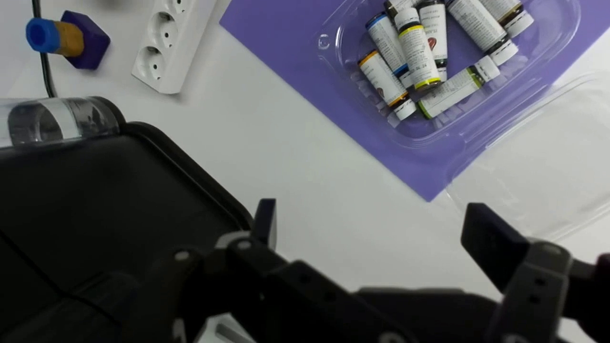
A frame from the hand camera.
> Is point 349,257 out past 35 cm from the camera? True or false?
True.
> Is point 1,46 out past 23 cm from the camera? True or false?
True.
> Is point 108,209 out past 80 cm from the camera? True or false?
False.
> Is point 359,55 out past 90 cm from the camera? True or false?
False.
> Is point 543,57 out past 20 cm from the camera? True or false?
True.
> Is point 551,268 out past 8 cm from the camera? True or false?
True.
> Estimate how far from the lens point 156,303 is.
9 cm.
